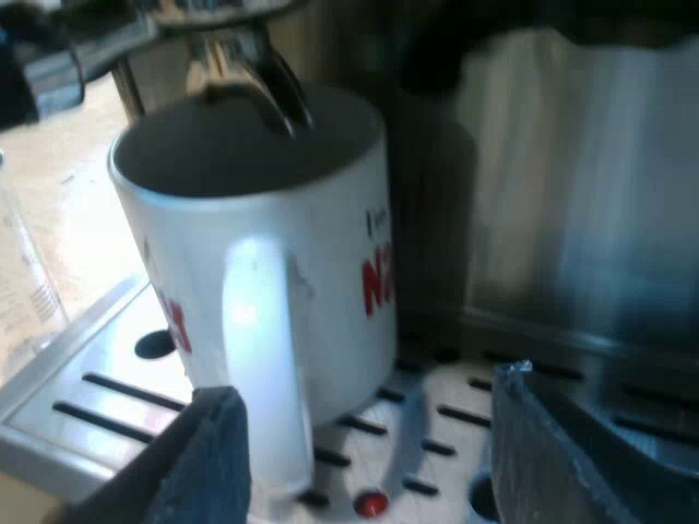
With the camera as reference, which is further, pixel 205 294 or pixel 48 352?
pixel 48 352

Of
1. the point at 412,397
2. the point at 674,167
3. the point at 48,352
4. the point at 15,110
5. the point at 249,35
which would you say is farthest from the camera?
the point at 48,352

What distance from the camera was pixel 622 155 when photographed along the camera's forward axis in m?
0.199

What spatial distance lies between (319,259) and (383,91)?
6.7cm

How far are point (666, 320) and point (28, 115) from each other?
20.0 centimetres

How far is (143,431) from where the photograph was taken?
235 millimetres

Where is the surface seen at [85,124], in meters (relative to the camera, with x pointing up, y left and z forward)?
(0.129, 0.236, 0.580)

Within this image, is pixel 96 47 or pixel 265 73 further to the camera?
pixel 265 73

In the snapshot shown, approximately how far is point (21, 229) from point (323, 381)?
16.7 cm

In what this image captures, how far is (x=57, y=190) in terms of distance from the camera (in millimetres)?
495

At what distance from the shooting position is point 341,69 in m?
0.221

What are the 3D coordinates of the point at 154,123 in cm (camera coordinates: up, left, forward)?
(4.7, 6.3, 20.8)

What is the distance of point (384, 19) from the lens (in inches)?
7.95

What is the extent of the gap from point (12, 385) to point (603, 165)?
22.8cm

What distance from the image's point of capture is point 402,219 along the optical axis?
25.2cm

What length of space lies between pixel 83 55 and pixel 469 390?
0.163 meters

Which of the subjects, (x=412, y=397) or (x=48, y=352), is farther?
(x=48, y=352)

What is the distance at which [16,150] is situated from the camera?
0.555 meters

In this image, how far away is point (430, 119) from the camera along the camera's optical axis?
219 millimetres

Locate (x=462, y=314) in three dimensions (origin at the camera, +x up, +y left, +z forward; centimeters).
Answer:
(-1.6, -4.1, 26.7)

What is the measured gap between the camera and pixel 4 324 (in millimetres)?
312

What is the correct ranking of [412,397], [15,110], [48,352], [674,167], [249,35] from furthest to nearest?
[48,352] → [412,397] → [674,167] → [249,35] → [15,110]

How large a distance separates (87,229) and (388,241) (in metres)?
0.304
